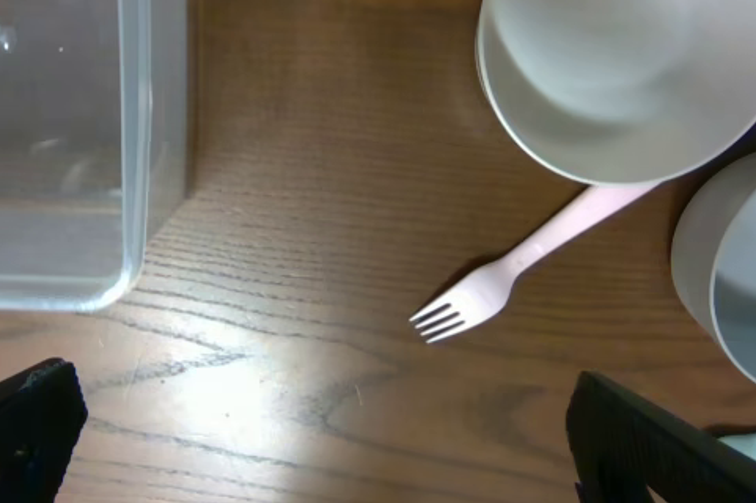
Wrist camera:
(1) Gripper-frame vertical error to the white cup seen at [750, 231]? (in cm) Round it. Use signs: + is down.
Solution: 4
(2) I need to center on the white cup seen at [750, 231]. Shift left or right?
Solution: right
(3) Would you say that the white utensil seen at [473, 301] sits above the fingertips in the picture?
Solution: yes
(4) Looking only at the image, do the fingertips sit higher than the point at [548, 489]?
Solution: yes
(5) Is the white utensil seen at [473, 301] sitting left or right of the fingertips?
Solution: right
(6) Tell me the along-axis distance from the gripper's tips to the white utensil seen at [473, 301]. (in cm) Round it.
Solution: 14
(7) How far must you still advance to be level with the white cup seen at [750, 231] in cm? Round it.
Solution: 16
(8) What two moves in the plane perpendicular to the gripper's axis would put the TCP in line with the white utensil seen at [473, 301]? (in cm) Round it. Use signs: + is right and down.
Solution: [8, 7]
